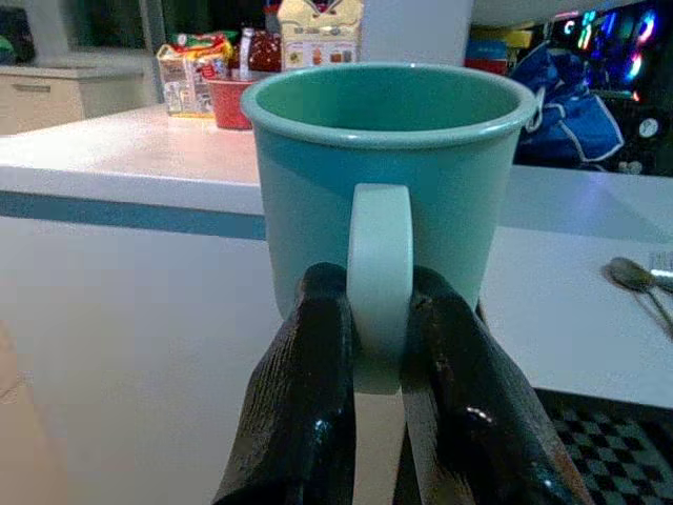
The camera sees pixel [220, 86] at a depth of 73 centimeters.
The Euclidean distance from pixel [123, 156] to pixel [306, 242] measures 54 centimeters.
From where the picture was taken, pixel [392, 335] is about 8 centimeters away.
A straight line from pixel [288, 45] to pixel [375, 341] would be 73 centimeters long.
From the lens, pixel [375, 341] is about 8 centimeters away.
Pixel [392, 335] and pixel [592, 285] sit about 45 centimeters from each other.
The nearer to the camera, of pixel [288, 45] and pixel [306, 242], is pixel [306, 242].
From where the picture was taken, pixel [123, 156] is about 56 centimeters away.
